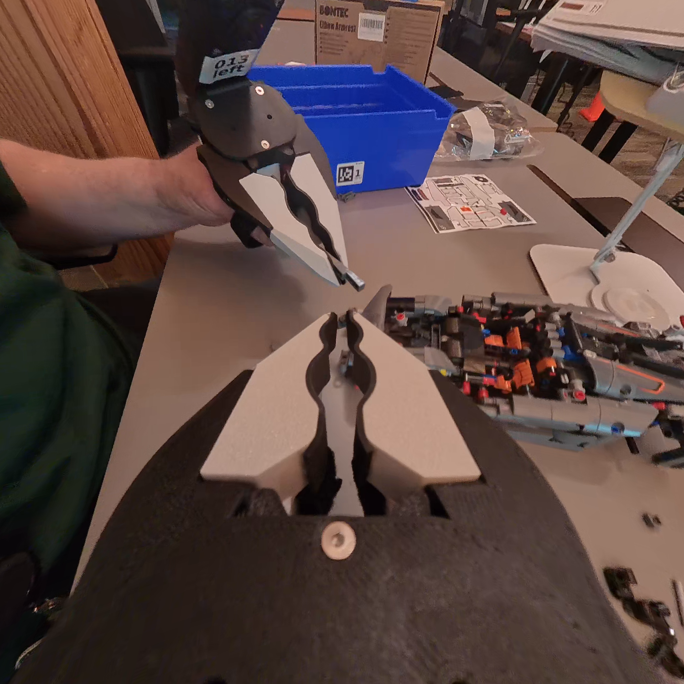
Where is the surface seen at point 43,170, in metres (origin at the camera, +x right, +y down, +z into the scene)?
(-0.279, -0.161, 0.269)

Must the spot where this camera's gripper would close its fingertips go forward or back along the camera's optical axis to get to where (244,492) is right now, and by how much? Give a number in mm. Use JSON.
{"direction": "back", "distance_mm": 92}

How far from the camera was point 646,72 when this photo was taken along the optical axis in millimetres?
229

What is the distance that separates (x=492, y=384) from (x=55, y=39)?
66.8 cm

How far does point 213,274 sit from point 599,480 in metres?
0.392

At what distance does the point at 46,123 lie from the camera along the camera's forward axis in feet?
1.410

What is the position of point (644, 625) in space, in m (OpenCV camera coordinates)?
(0.177, 0.166, 0.168)

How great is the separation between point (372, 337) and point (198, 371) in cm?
19.4

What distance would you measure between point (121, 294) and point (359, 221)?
13.36 inches

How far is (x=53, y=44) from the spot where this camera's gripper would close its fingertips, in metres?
0.570

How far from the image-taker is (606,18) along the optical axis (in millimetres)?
239

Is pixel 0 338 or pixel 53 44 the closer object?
pixel 0 338

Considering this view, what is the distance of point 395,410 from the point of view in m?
0.080

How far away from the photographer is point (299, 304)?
30.1 centimetres

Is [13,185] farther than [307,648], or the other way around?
[13,185]

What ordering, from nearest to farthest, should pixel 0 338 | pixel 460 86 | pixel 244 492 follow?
pixel 244 492, pixel 0 338, pixel 460 86

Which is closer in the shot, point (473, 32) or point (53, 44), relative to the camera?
point (53, 44)

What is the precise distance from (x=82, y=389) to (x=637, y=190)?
81.2 centimetres

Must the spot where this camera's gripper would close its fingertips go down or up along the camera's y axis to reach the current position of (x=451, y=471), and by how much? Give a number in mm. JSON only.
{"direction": "down", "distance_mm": 44}

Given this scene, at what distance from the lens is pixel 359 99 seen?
504mm

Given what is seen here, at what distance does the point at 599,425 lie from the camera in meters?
0.194

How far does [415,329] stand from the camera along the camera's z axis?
0.247 metres

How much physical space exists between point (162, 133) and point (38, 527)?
0.940 m

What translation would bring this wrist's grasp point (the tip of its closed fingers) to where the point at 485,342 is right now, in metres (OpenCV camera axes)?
(0.127, 0.015, 0.102)

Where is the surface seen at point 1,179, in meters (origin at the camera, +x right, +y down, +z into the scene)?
(-0.297, -0.142, 0.250)

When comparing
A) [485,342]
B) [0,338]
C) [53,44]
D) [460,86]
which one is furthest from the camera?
[460,86]

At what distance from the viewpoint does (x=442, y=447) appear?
0.229ft
